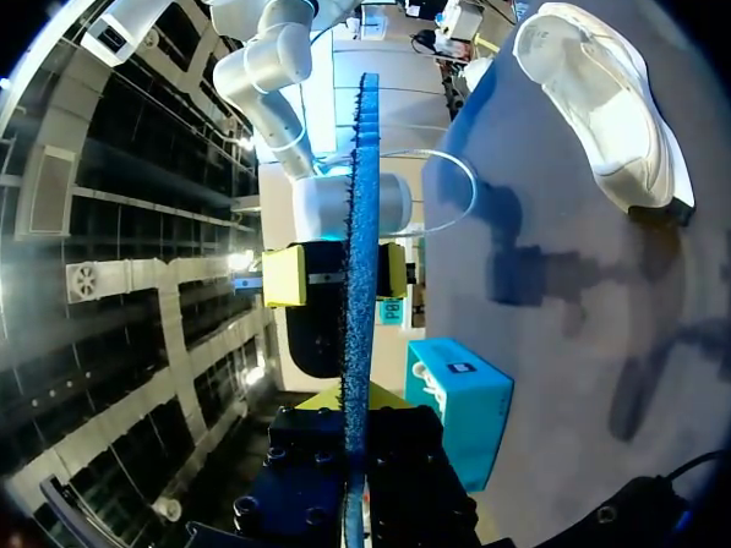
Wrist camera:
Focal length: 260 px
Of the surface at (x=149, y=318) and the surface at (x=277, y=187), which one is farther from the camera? The surface at (x=149, y=318)
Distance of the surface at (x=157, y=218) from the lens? Roughly 3.94 m
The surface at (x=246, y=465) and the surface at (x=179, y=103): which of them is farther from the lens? The surface at (x=246, y=465)
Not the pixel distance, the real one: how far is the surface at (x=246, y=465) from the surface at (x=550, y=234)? Roughly 7.65 m
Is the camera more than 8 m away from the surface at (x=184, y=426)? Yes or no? No
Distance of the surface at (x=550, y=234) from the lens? Roughly 0.31 m
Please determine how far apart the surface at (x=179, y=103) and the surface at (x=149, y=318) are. Roughly 4.77 m
